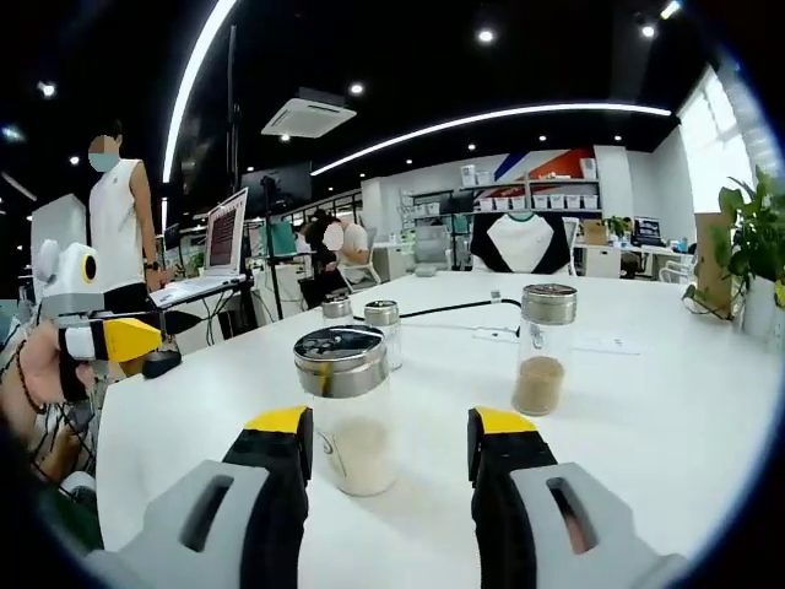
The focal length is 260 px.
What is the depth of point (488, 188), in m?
4.53
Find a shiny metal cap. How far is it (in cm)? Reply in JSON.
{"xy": [339, 361], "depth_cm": 11.9}
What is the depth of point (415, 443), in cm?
19.9
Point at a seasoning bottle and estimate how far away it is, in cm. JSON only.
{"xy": [548, 306], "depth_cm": 18.4}
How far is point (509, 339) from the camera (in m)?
0.37
